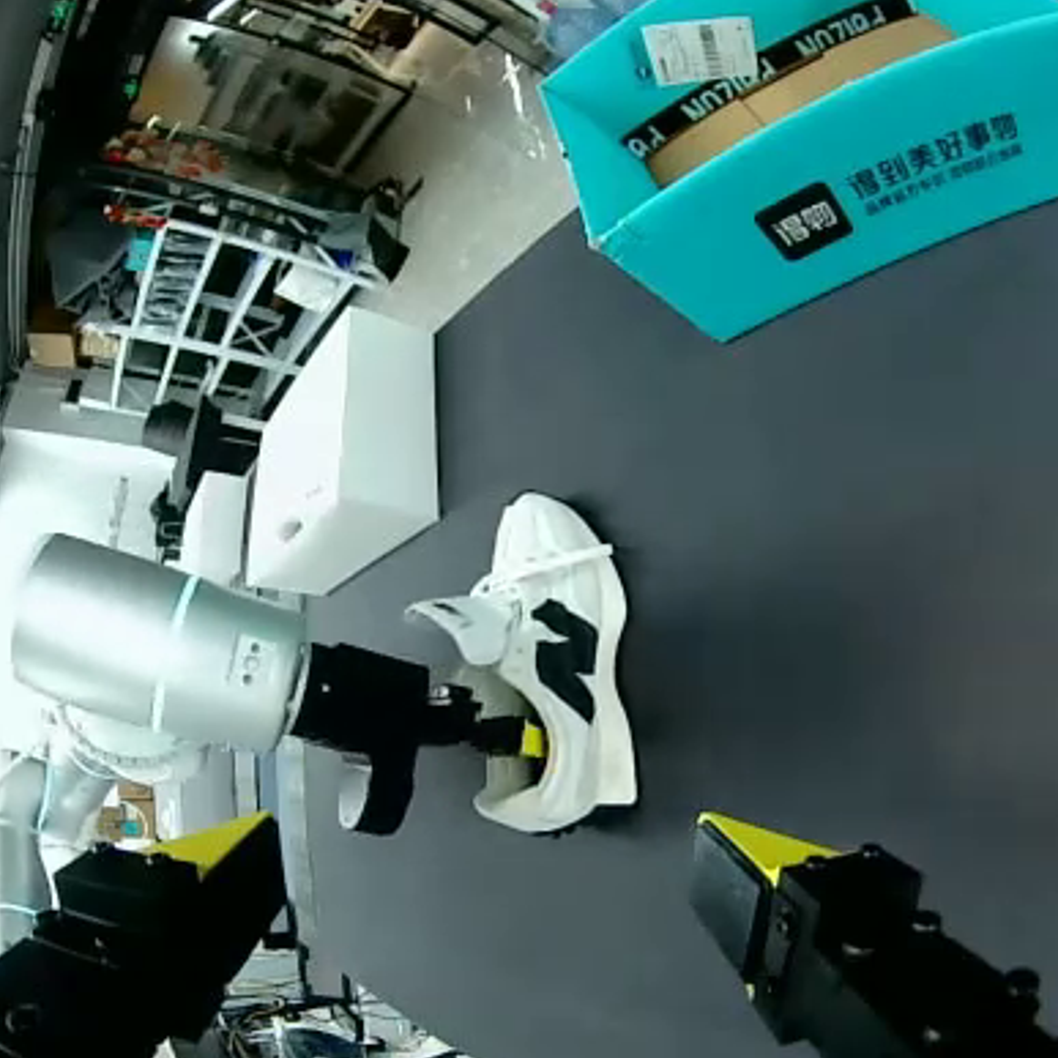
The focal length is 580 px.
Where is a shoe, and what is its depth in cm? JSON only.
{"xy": [542, 624], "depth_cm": 42.8}
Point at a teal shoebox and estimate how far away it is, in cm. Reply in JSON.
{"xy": [870, 209], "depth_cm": 23.8}
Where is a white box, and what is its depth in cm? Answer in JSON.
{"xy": [348, 446], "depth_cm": 63.3}
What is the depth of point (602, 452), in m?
0.50
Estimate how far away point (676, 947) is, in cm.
38.0
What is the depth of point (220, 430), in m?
3.47
